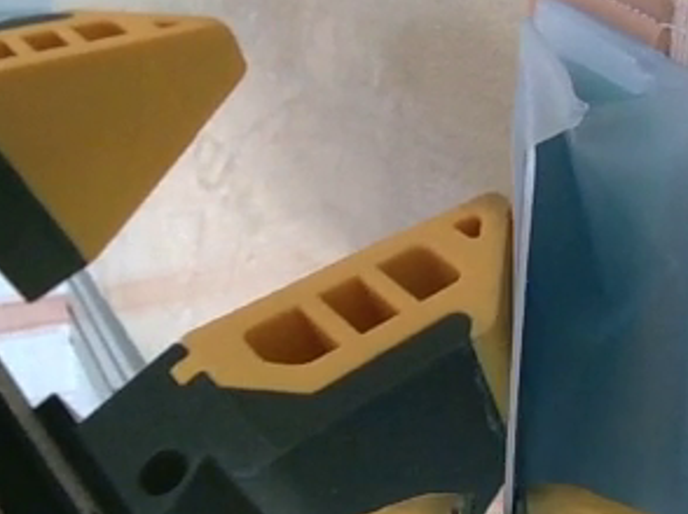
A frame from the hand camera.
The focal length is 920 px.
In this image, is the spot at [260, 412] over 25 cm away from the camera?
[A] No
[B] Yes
A
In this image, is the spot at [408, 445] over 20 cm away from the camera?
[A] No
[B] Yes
A
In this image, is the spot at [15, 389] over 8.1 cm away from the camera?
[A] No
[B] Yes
B
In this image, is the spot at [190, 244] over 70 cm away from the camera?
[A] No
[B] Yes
A
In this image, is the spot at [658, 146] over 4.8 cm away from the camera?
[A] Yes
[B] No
A
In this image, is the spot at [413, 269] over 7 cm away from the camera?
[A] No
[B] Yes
B
